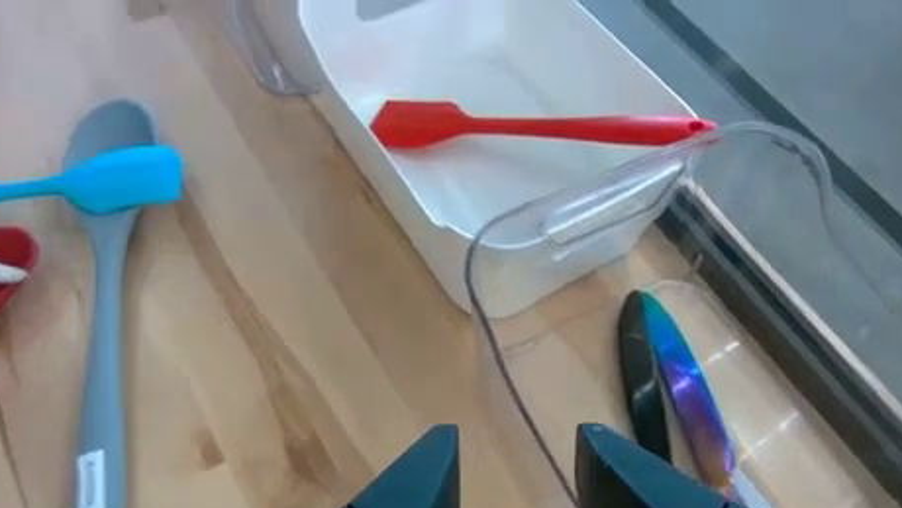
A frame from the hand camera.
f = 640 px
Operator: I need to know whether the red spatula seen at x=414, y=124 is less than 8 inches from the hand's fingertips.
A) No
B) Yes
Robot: A) No
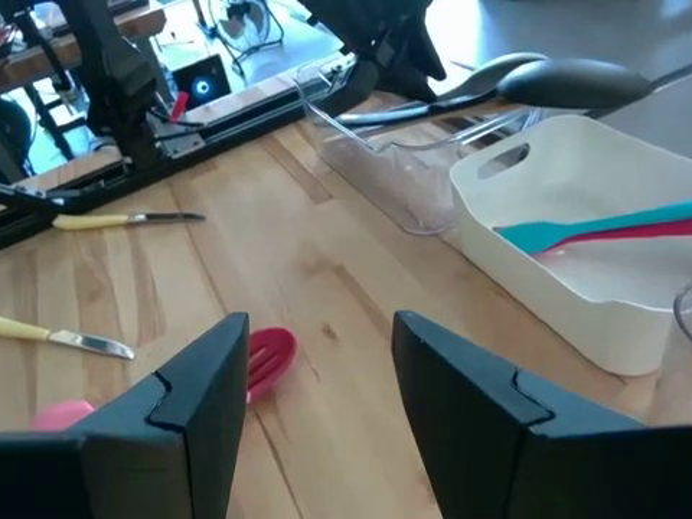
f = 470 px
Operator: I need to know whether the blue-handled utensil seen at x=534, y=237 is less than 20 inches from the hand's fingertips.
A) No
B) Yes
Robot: B) Yes
